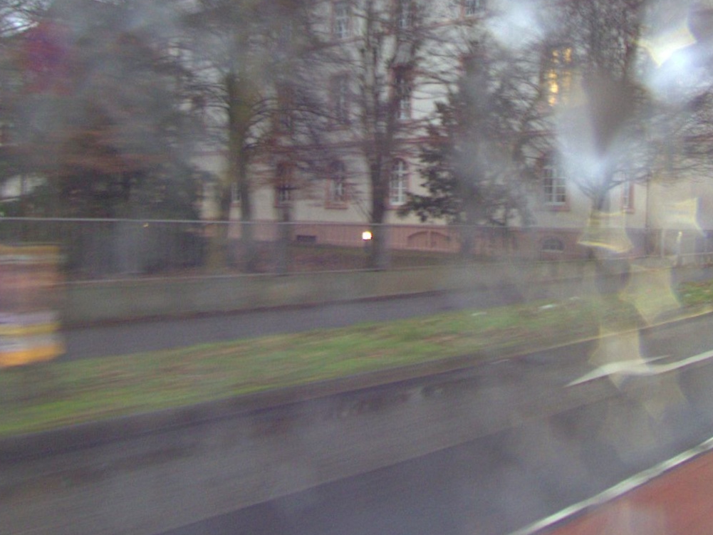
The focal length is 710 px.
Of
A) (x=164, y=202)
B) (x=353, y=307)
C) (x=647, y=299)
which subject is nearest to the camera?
(x=353, y=307)

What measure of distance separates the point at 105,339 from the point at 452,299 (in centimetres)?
631

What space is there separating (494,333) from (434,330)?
2.63 ft

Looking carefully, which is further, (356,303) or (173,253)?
(173,253)

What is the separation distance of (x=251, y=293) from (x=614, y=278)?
10.4 m

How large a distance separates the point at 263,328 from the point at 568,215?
2073 centimetres

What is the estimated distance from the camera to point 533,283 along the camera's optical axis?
15437 millimetres

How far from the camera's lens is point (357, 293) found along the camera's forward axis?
12.3m

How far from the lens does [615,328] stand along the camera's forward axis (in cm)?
1025

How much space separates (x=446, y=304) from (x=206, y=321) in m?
4.21

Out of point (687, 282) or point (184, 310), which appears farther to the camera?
point (687, 282)

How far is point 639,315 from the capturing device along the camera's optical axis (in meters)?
10.9

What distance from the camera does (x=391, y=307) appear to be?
37.1 feet

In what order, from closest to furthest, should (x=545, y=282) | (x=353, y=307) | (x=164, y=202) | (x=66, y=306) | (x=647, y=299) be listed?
(x=66, y=306) → (x=353, y=307) → (x=647, y=299) → (x=545, y=282) → (x=164, y=202)

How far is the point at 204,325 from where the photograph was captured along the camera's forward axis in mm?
9263

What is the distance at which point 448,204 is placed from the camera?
2427 cm

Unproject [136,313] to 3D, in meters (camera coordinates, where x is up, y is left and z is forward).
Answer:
(-0.59, 2.94, 9.56)

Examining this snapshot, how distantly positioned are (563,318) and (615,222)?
17.7 m

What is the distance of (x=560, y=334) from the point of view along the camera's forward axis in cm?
922

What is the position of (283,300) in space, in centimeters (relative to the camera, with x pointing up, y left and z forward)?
(-50, 115, 1121)

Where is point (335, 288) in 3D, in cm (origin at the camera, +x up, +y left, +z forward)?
(-34, 36, 1193)

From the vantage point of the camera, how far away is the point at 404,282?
13.1 meters

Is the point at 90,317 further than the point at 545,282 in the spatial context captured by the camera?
No
